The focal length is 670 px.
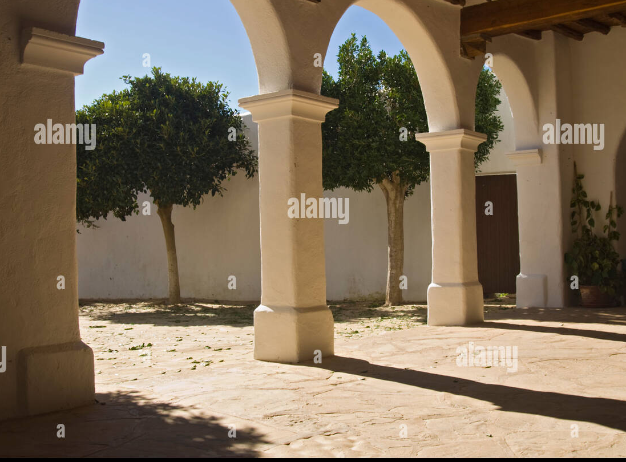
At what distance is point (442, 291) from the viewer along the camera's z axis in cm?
814

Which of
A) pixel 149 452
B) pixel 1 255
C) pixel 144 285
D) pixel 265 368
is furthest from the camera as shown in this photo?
pixel 144 285

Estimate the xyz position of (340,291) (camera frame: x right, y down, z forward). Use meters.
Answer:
(0.56, 1.20, 13.40)

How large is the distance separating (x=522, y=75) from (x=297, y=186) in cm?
509

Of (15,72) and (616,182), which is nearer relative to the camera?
(15,72)

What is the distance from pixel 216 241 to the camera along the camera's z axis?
572 inches

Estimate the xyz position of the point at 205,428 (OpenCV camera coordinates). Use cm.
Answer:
(-58, 106, 360)

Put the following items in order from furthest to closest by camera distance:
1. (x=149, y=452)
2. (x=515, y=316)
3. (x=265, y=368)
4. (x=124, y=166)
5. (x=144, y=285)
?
(x=144, y=285) > (x=124, y=166) > (x=515, y=316) > (x=265, y=368) > (x=149, y=452)

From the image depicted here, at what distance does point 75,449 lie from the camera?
3207mm

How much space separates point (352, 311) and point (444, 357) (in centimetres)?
584

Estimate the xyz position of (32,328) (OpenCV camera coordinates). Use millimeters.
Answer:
(-1614, 563, 3871)

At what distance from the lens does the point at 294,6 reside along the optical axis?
576 cm

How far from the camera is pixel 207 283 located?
14.6 m

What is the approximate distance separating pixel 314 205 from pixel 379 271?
291 inches

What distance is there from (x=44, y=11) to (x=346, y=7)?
3.10m

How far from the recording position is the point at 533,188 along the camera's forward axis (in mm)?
9861

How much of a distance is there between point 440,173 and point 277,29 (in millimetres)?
3352

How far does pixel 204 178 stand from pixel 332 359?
24.7 ft

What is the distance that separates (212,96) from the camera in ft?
42.4

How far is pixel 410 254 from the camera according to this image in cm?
1287

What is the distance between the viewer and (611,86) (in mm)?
9714

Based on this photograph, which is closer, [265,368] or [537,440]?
[537,440]
